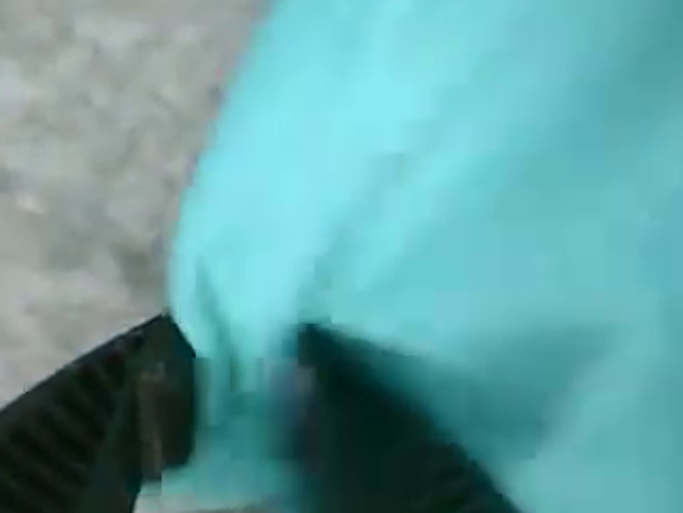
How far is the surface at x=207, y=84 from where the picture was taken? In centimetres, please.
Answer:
Approximately 10.8 cm.
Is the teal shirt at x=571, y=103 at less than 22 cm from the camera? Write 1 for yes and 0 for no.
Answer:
1
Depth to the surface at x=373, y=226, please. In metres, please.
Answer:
Depth: 0.112 m.
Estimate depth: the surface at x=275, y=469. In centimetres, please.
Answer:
Close to 12.7 cm.
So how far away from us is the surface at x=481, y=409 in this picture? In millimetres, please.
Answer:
Approximately 124 mm.
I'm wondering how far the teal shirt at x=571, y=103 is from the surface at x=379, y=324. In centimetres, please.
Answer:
They're about 3.4 cm apart.
